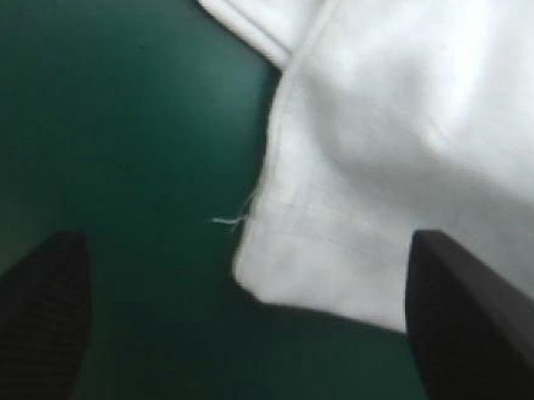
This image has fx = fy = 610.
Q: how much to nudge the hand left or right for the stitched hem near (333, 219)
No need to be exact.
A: Right: 0.02 m
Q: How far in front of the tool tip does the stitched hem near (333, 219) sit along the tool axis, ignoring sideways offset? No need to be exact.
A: About 0.03 m
